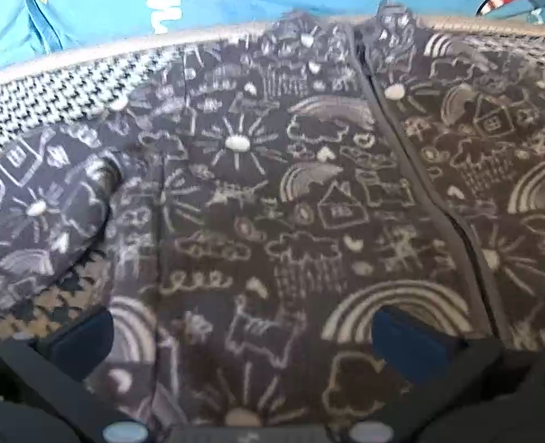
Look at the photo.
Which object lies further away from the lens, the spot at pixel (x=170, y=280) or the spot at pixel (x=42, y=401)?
The spot at pixel (x=170, y=280)

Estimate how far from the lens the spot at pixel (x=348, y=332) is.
17.7 centimetres

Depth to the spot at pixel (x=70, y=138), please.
26.3 centimetres

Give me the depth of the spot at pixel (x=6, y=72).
41.7 centimetres

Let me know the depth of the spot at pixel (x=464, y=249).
19.1 centimetres

